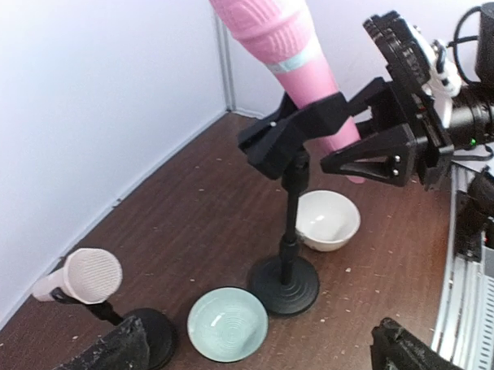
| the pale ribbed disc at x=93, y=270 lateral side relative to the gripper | left |
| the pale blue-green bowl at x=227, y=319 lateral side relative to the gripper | left |
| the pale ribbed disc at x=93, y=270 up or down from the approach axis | down |
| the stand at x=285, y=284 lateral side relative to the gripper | right |
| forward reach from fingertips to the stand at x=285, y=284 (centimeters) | 25.5 |
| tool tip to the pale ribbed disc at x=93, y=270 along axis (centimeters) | 8.5 |
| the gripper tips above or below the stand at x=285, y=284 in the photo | below |
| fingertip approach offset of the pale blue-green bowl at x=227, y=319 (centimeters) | 20.8 |
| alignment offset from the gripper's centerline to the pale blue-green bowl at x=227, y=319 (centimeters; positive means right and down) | (-4.7, 24.0) |
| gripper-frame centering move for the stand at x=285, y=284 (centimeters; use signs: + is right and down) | (4.1, 20.9) |
